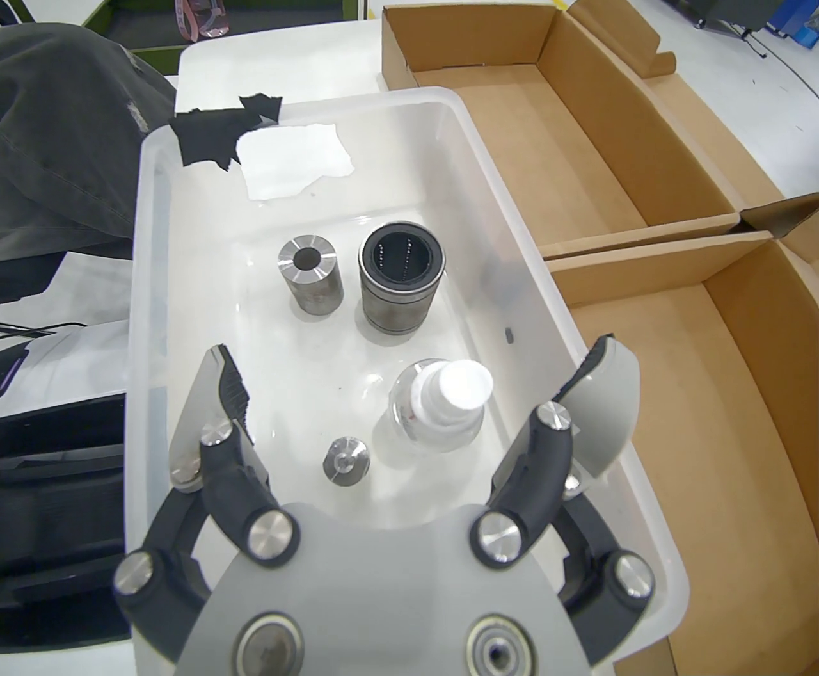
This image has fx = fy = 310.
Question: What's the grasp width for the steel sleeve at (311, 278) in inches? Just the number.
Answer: 1.4

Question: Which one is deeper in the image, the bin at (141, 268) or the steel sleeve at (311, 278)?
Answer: steel sleeve

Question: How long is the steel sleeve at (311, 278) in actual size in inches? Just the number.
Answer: 2.3

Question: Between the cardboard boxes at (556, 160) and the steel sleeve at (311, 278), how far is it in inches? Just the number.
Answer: 11.4

